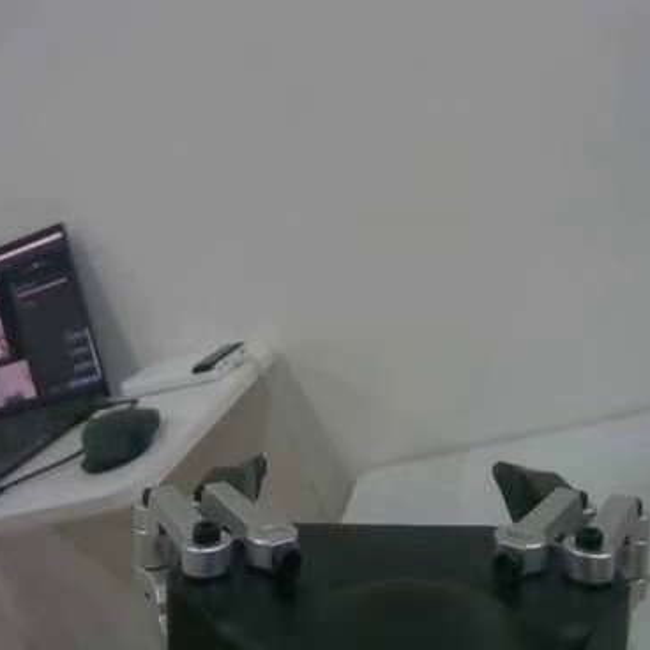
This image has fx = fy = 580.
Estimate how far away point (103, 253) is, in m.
0.823
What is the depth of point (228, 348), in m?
0.763
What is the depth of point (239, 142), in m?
0.739
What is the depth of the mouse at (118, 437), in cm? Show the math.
Physical span ≈ 7.3 cm
Opposite edges: (84, 449), (159, 424)
Span in pixels = sqrt((159 - 84)^2 + (449 - 424)^2) = 79 px
Distance = focal length * physical span / span in pixels = 580 * 7.3 / 79 = 53.6 cm
